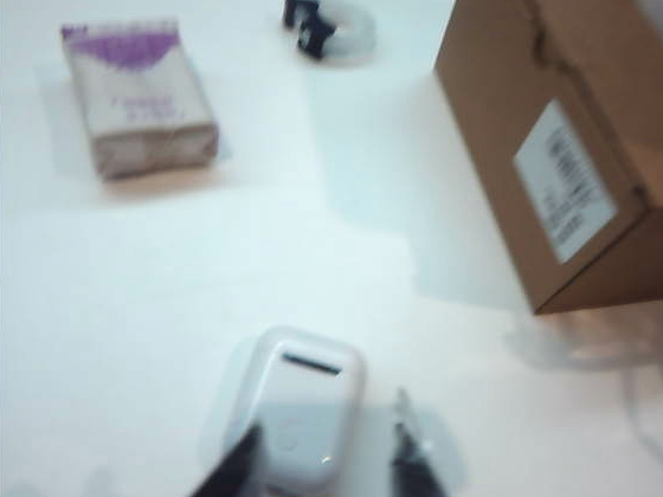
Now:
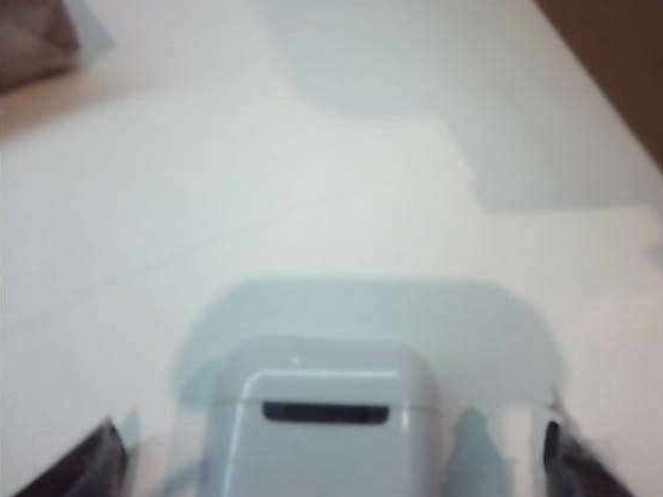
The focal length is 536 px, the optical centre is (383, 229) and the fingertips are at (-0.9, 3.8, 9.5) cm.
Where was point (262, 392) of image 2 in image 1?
[284, 349]
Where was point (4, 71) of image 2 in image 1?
[175, 160]
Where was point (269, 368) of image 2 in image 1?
[289, 339]
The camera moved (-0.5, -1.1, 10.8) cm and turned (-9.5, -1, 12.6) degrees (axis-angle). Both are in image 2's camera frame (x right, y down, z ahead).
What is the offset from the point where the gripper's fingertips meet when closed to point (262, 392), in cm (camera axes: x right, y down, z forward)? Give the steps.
In image 1: (284, 349)
Lens distortion: small
Corrected for the turn = (284, 349) rotated by (9.5, 1, -12.6) degrees = (314, 276)
Disparity in y = 276 - 392 = -116 px
Pixels from centre = 276 - 229 = 47 px
Depth = (focal length * move down - pixels from centre * move ahead) / disparity = (536 * (-1.1) - 47 * 10.8) / (-116) = (-589.6 - 507.6) / (-116) = -1097.2 / (-116) = 9.5 cm
Right of the camera = (x - centre x) * depth / focal length = (262 - 383) * 9.5 / 536 = -2.1 cm
Down from the camera = (y - centre y) * depth / focal length = (392 - 229) * 9.5 / 536 = 2.9 cm
Offset = (right, down, depth) - fingertips = (-2.1, 2.9, 9.5) - (-0.9, 3.8, 9.5) = (-1.2, -0.9, 0.0) cm
Would closing now pinch that exact spot? yes
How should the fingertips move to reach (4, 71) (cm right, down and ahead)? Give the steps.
In image 1: (175, 160)
Lens distortion: small
Corrected for the turn = (175, 160) rotated by (9.5, 1, -12.6) degrees = (160, 116)
Disparity in x = 160 - 4 = 156 px
Pixels from centre = 160 - 383 = -223 px
Depth = (focal length * move right - pixels from centre * move ahead) / disparity = (536 * (-0.5) - (-223) * 10.8) / 156 = (-268 - (-2408.4)) / 156 = 2140.4 / 156 = 13.7 cm
Right of the camera = (x - centre x) * depth / focal length = (4 - 383) * 13.7 / 536 = -9.7 cm
Down from the camera = (y - centre y) * depth / focal length = (71 - 229) * 13.7 / 536 = -4.0 cm
Offset = (right, down, depth) - fingertips = (-9.7, -4.0, 13.7) - (-0.9, 3.8, 9.5) = (-8.8, -7.8, 4.2) cm
Would closing now pinch that exact spot? no
